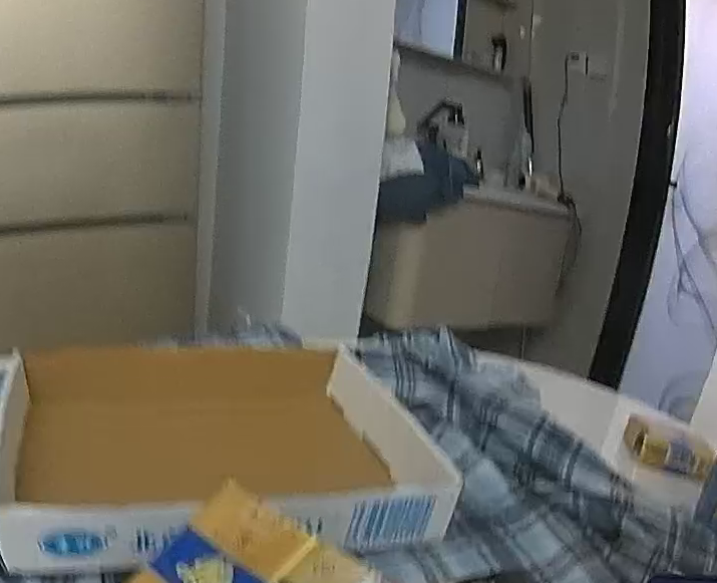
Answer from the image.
> How much more distant than the point at <180, 182> is the point at <466, 10>? Tell me briefly.
Roughly 2.9 feet.
> How far is the point at <652, 77> from where the picture was taken? Tell me briefly.
The camera is 6.2 feet from the point at <652, 77>.
> Would the point at <524, 399> be farther from the viewpoint than the point at <536, 254>? (Y/N)
N.
> Judging from the image, how far is the point at <542, 53> from the point at <536, 254>? Tell me briefly.
Roughly 3.0 feet.
> What's the distance from my viewpoint to the point at <542, 53>? Tell me briefly.
7.4 feet from the camera.
> Depth of the point at <107, 463> from the viewer? Tell me briefly.
That's 1.1 feet.
> Could you tell me how far apart the point at <524, 399> and the point at <466, 10> really are? Tell me briefly.
Roughly 6.5 feet.
